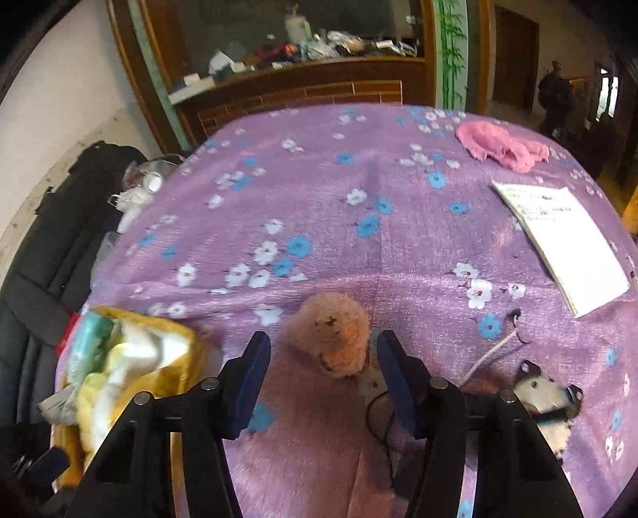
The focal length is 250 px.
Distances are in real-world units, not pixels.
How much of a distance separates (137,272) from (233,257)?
0.131 m

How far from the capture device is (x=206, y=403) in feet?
0.211

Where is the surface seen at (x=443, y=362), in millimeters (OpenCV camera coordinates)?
(77, 57, 137)

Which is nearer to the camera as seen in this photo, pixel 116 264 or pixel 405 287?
pixel 405 287

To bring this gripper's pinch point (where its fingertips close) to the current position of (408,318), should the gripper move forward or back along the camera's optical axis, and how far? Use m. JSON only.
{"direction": "forward", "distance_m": 0.029}

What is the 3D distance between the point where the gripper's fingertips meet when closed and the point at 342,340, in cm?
0.9

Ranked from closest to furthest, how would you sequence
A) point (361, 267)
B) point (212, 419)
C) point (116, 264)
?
point (212, 419), point (361, 267), point (116, 264)

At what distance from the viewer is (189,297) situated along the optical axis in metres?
0.194

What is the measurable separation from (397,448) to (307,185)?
0.865 feet

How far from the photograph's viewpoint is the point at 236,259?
0.216 metres

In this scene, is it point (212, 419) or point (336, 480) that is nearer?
point (212, 419)

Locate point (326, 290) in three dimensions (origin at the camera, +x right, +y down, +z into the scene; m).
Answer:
(0.002, 0.012, 0.167)

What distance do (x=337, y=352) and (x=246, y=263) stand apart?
0.122 meters

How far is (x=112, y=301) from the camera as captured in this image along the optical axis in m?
0.205

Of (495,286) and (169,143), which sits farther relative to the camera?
(169,143)

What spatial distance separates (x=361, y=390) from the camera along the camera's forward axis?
0.139m

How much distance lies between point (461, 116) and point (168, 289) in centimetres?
56.0

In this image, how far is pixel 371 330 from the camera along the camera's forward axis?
0.517ft

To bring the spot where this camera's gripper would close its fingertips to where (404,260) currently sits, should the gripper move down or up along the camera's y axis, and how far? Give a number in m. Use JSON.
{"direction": "up", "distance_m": 0.047}

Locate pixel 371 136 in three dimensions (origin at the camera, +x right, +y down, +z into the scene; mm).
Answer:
(73, -208, 326)

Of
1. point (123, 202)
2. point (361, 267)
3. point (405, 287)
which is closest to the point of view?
point (405, 287)

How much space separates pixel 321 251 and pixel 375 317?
0.074 metres

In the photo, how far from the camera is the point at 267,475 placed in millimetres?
109

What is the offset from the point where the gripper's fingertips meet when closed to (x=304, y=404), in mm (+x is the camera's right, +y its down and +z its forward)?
(-13, 45, 8)

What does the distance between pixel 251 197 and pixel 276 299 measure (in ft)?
0.524

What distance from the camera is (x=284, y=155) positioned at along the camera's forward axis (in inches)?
12.71

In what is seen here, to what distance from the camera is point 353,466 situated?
11.0 cm
